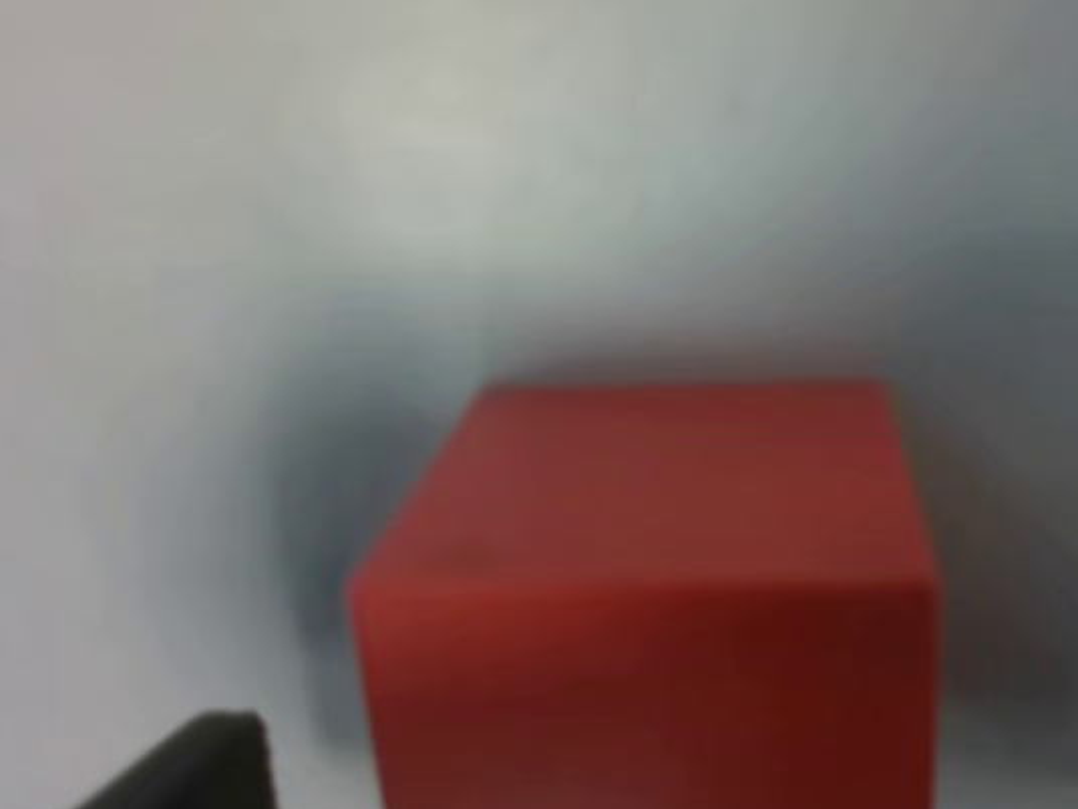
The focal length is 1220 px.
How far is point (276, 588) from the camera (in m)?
0.12
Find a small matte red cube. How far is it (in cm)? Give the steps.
Position in the image: (646, 610)
Edge pixels: (363, 657), (936, 657)
Span in the image = 936 − 363 = 573 px
True span ≈ 4.2 cm
Depth = focal length × true span / span in the image = 1220 × 4.2 / 573 = 8.9 cm
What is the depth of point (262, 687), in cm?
12.9
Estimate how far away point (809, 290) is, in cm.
11.1
